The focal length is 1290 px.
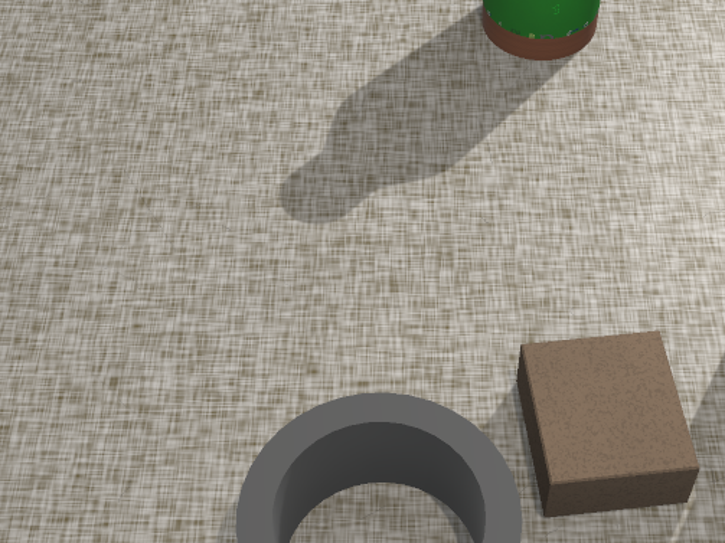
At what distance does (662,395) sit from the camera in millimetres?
506

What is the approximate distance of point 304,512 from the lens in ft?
1.667

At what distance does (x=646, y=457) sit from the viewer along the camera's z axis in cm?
49.0

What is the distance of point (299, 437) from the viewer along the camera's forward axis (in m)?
0.478

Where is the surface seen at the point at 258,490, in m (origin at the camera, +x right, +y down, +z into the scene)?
(-0.037, 0.079, 0.466)

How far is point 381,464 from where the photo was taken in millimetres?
507

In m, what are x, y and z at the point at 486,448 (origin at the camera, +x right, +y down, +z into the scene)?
(0.046, 0.065, 0.473)

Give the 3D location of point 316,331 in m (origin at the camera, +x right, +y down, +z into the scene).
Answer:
(-0.020, 0.026, 0.565)

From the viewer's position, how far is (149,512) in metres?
0.515

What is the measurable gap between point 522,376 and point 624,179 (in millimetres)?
136

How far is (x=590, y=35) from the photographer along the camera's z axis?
666mm

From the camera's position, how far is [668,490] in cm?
49.9

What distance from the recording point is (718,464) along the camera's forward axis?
0.520 meters
